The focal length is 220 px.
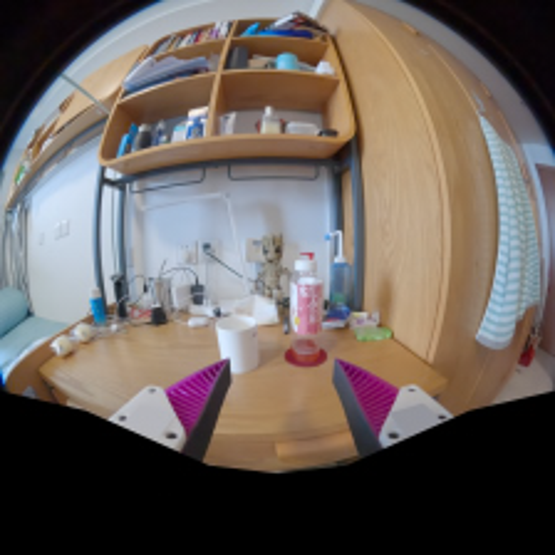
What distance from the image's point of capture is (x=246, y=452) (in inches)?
8.39

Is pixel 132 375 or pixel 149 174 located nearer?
pixel 132 375

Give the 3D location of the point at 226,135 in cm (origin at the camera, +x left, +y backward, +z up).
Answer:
(13.4, -46.4, 36.8)

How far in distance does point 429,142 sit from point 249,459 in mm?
595

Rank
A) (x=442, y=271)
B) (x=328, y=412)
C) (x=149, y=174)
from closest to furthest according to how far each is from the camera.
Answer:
(x=328, y=412) → (x=442, y=271) → (x=149, y=174)

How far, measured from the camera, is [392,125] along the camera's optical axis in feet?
1.188

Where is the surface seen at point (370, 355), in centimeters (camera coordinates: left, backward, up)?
(-19.2, -40.4, -16.5)

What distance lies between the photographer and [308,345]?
38.6 cm

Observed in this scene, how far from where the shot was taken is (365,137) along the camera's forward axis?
1.643 feet

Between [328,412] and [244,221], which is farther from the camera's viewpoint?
[244,221]

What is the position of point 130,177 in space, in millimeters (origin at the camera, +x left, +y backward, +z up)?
(525, -568, 352)

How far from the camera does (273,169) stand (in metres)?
0.730

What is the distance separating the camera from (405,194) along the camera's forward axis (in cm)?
39.1

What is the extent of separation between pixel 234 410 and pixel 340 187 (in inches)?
29.71

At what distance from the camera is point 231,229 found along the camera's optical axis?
29.92 inches

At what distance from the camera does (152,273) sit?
0.751m

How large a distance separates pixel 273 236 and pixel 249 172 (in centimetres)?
29.7

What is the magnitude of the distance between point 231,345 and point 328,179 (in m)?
0.689

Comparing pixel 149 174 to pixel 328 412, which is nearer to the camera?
pixel 328 412

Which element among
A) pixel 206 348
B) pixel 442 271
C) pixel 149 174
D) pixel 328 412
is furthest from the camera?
pixel 149 174

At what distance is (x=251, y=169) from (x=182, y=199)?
0.912ft

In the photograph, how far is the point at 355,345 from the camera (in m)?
0.456

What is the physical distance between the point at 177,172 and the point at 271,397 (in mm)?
693
